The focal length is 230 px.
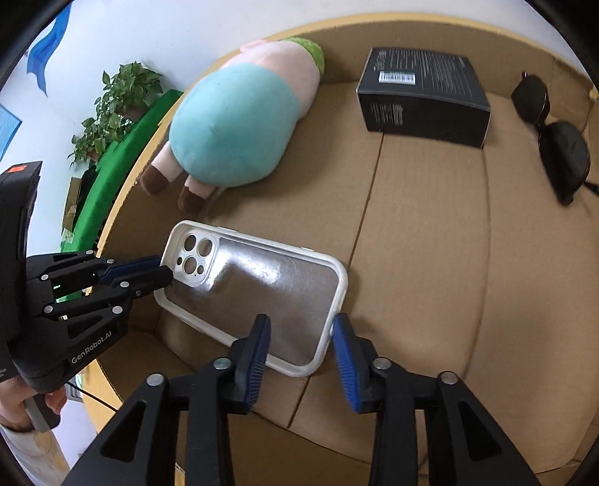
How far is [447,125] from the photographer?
118 millimetres

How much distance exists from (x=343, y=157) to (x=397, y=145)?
0.149 feet

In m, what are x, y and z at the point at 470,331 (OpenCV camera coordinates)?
(0.099, 0.042, 0.100)

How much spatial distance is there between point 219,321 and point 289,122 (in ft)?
0.544

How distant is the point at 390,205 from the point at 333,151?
7.0 cm

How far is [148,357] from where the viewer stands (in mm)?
155

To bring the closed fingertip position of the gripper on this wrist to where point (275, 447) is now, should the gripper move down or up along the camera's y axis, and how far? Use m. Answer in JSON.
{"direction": "down", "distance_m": 0.075}

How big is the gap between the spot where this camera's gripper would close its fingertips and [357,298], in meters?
0.037

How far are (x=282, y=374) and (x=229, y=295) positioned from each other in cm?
6.6

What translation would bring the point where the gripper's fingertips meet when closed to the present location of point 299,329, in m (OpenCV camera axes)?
(-0.001, 0.006, 0.005)

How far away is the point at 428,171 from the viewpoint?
13.7 centimetres

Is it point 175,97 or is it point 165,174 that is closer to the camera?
point 165,174

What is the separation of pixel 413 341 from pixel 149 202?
0.233 metres

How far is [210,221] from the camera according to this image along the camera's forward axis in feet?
0.681

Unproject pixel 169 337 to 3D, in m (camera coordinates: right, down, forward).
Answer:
(-0.129, 0.079, 0.191)

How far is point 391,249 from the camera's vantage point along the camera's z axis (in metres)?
0.134

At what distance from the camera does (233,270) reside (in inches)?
6.20

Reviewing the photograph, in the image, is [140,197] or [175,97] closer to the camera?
[140,197]

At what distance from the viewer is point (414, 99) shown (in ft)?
0.373

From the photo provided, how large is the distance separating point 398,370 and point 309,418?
90mm

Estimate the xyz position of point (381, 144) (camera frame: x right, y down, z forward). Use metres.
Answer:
(0.066, -0.092, 0.159)

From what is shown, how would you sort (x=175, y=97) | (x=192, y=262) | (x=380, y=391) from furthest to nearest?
(x=175, y=97), (x=192, y=262), (x=380, y=391)

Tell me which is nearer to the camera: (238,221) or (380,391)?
(380,391)

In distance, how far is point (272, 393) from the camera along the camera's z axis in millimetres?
139

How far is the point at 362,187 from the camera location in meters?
0.153

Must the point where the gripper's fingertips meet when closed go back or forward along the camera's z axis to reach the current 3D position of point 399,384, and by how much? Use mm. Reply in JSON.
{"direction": "back", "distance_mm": 69}

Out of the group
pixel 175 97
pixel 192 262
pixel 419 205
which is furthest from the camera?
pixel 175 97
